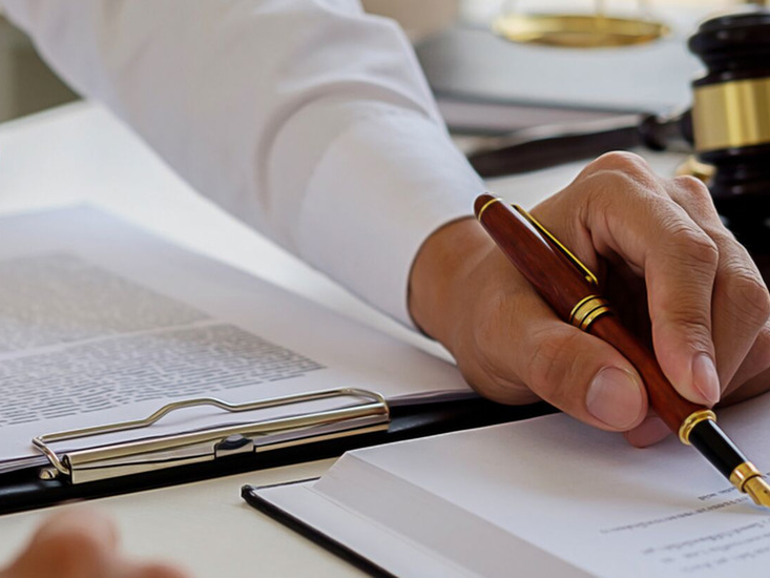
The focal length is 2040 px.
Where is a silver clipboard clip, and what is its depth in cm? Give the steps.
Pixel: (210, 435)
Opposite edges: (39, 473), (385, 409)
Size in the image = √((385 − 39)² + (473 − 409)²) = 352 px
Actual size ≈ 11.3 cm
Distance from the camera = focal length × actual size ÷ size in the image = 2040 × 11.3 ÷ 352 = 65.5 cm
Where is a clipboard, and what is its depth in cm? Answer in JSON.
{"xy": [146, 454], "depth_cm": 64.3}
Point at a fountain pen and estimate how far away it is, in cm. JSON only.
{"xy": [610, 330], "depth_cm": 66.4}
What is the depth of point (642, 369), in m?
0.653
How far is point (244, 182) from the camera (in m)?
0.938
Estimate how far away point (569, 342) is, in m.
0.661
